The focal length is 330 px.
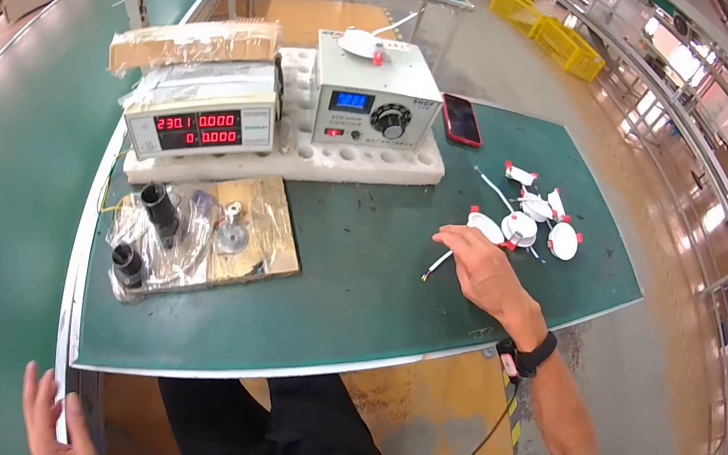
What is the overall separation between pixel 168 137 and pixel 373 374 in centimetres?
101.7

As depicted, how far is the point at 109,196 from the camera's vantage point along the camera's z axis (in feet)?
1.416

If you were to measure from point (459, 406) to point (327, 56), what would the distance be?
1.254 meters

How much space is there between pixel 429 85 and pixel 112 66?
1.775ft

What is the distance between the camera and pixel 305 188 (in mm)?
523

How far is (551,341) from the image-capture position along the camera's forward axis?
364 mm

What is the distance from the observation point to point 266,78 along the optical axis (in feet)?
1.355

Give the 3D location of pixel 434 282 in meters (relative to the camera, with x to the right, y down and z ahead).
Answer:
(0.109, 0.084, 0.489)

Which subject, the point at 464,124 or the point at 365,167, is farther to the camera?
the point at 464,124

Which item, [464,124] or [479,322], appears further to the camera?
[464,124]

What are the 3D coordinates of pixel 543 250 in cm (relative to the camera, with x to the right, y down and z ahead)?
(34.9, 4.0, 56.3)

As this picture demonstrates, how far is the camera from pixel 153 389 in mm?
448

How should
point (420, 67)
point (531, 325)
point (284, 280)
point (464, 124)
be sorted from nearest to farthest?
point (531, 325), point (284, 280), point (420, 67), point (464, 124)

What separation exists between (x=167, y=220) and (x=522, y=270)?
1.862 ft

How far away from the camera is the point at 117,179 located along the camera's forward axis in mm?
447

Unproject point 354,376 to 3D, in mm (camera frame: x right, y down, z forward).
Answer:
(-32, 531, 1077)

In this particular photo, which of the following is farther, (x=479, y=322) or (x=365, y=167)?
(x=365, y=167)

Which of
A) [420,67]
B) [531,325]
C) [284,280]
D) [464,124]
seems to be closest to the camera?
[531,325]

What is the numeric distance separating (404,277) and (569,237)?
14.63 inches

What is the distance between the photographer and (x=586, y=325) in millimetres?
1475

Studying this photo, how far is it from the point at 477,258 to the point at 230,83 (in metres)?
0.411

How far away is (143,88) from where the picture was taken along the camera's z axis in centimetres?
35.4

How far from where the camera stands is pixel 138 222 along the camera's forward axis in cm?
38.8
